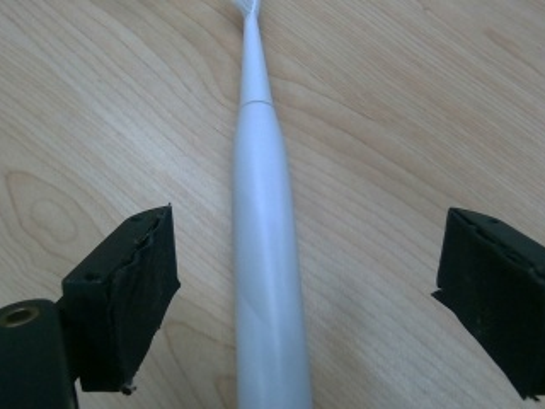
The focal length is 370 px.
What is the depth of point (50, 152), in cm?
16.7
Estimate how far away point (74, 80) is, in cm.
18.1
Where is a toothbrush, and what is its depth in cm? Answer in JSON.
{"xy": [271, 353], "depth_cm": 12.5}
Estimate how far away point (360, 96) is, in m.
0.185
